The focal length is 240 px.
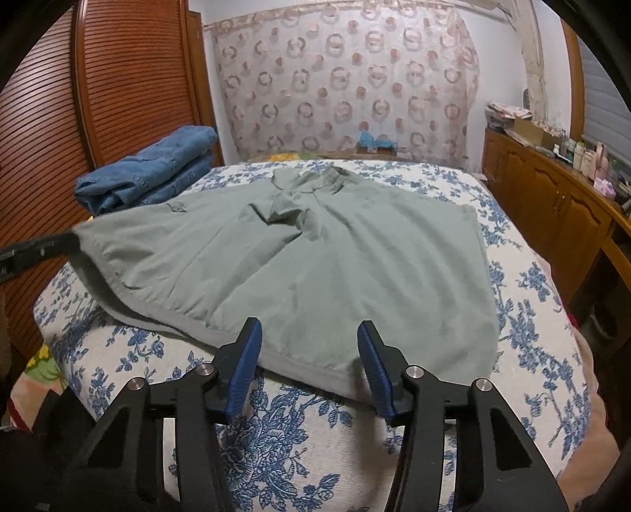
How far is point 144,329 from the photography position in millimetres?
161

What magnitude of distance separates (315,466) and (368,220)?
0.717ft

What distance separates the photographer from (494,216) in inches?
9.43

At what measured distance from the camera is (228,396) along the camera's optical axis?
0.06 m

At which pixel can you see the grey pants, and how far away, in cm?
(315, 256), 20.7 cm

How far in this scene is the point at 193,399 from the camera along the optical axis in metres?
0.06

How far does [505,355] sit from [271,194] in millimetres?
318

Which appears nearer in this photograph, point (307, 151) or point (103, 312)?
point (103, 312)

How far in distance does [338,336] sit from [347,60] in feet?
6.91

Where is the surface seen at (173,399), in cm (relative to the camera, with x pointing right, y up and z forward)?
(-4.4, -4.5, 6.0)

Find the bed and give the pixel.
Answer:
(532,315)

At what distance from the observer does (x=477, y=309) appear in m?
0.14

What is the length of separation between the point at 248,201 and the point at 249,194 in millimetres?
24

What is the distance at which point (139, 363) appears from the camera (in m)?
0.14

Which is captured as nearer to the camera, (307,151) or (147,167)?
(147,167)

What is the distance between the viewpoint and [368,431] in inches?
3.90

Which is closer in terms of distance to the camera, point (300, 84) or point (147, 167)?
point (147, 167)

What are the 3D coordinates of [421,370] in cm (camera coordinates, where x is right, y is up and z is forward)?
(4.0, -3.9, 7.4)

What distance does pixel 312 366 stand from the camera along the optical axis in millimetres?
128
